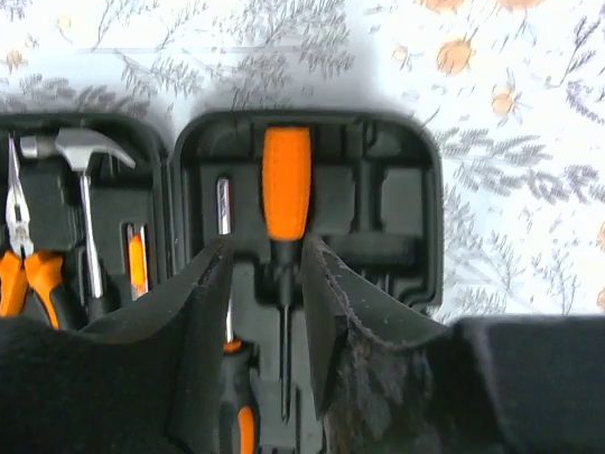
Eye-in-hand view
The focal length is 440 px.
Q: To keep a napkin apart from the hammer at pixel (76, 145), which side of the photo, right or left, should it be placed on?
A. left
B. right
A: B.
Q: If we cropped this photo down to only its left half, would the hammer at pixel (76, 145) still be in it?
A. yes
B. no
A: A.
